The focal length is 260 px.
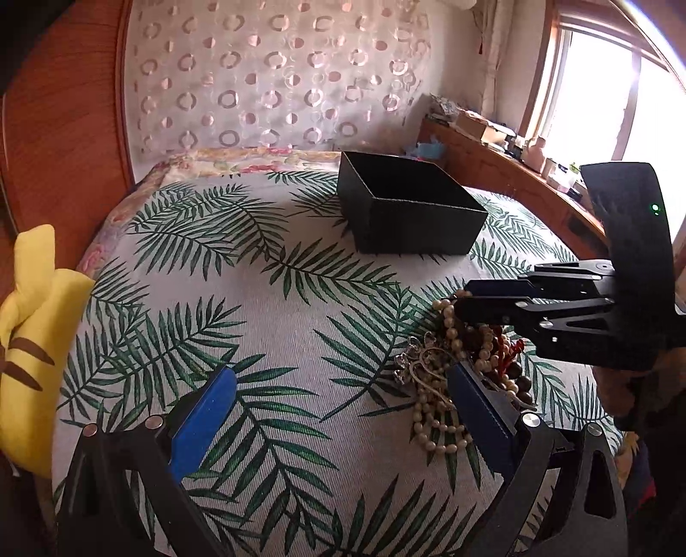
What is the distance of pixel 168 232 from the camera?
229 millimetres

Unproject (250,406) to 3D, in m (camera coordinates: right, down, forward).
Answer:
(-0.052, 0.065, 0.132)

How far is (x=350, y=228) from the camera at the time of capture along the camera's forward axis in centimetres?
26.7

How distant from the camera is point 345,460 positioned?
11.9cm

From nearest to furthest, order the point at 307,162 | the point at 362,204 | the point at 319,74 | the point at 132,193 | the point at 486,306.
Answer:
the point at 486,306 → the point at 362,204 → the point at 132,193 → the point at 307,162 → the point at 319,74

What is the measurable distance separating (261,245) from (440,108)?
2.261 m

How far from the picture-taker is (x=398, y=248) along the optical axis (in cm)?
24.4

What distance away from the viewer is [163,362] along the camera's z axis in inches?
5.43

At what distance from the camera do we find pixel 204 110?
4.615ft

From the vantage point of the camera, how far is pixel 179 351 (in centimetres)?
14.6

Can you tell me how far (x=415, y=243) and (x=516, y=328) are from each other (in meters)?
0.133

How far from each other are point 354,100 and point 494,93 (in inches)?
46.70

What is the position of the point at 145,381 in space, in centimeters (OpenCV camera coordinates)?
(-12.4, 5.7, 12.5)

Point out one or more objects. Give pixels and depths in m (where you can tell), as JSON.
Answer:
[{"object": "yellow plush toy", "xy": [34, 343]}, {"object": "cluttered wooden sill", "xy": [493, 146], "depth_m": 1.387}, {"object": "bedspread", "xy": [279, 309], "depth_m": 0.184}, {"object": "floral quilt", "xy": [240, 161], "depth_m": 1.112}, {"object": "black box", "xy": [412, 227], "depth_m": 0.227}, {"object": "sheer circle-patterned curtain", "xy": [275, 82], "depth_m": 1.425}]

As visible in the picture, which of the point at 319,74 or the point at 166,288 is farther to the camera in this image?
the point at 319,74

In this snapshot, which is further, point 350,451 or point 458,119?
point 458,119

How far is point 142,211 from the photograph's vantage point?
9.80 inches

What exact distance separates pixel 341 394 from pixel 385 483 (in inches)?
2.34
